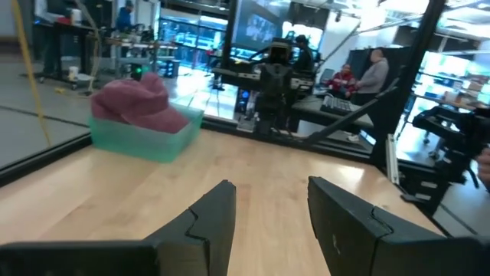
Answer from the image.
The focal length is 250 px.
How much further along its pointing direction must the tool tip go to reach the level of the teal bin near (147, 144)?
about 14.3 inches
The gripper needs to line up with the teal bin near (147, 144); what side-to-side move does that take?
8.3 inches left
